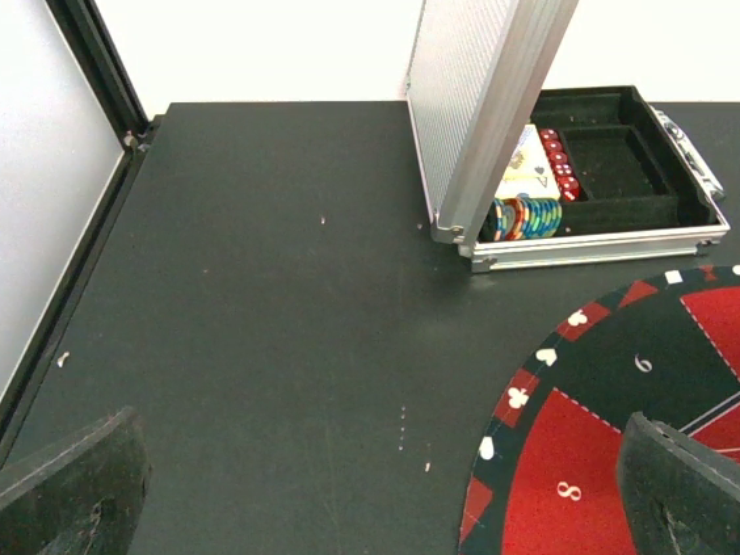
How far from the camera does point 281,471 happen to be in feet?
1.074

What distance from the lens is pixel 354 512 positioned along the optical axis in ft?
1.020

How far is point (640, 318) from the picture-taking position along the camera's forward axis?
1.255 feet

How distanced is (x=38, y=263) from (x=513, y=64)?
425mm

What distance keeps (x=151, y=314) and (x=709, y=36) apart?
574 mm

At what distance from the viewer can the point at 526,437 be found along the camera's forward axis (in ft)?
1.092

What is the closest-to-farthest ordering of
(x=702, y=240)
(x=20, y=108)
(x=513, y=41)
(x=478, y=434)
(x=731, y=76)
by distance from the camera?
1. (x=513, y=41)
2. (x=478, y=434)
3. (x=702, y=240)
4. (x=20, y=108)
5. (x=731, y=76)

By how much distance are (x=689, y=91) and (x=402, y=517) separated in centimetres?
52.6

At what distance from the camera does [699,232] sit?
39.5cm

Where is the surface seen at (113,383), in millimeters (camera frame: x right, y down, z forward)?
(-182, 75, 369)

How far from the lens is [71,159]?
1.644ft

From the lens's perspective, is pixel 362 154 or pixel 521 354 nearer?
pixel 521 354

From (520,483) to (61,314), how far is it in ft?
1.219

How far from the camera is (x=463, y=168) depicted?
1.083ft

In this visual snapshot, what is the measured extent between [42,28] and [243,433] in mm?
404

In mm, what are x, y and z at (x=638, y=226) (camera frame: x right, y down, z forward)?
(229, -44, 430)

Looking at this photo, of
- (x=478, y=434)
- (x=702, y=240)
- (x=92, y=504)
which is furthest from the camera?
(x=702, y=240)

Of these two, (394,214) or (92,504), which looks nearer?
(92,504)

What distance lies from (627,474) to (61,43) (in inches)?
22.65

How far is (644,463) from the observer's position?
0.085m

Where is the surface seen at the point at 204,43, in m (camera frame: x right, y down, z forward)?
(-0.168, -0.238, 0.520)

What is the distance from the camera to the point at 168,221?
1.522 ft
